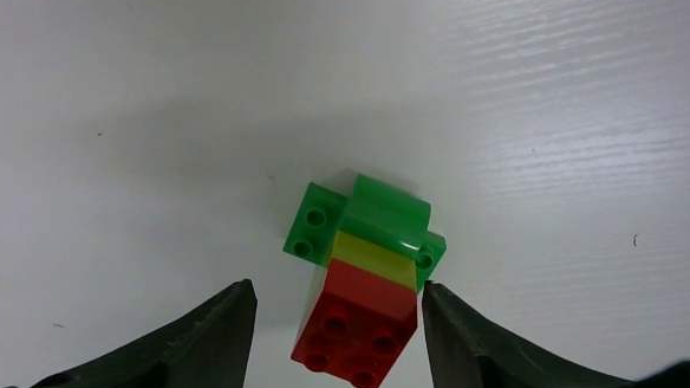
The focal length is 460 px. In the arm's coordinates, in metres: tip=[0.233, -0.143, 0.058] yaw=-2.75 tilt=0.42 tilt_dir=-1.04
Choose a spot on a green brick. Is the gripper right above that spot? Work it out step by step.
Green brick: pixel (323, 206)
Going straight down, the gripper lands at: (336, 291)
Gap right in the image ~ -0.009 m
Gap up in the image ~ 0.009 m
Image right, in the arm's axes = (cos(yaw), sin(yaw)) = (cos(-2.75), sin(-2.75)) = (-0.924, -0.382)
Image up, in the arm's axes = (-sin(yaw), cos(yaw)) = (0.382, -0.924)
Move = gap right * image right + gap up * image up = -0.009 * (-0.924, -0.382) + 0.009 * (0.382, -0.924) = (0.012, -0.005) m
Target = tip + move = (0.233, -0.143) + (0.012, -0.005) = (0.245, -0.148) m
Length of the move = sqrt(0.012**2 + (-0.005)**2) = 0.013 m
Lined up (within 0.02 m)? 0.013 < 0.02, so yes
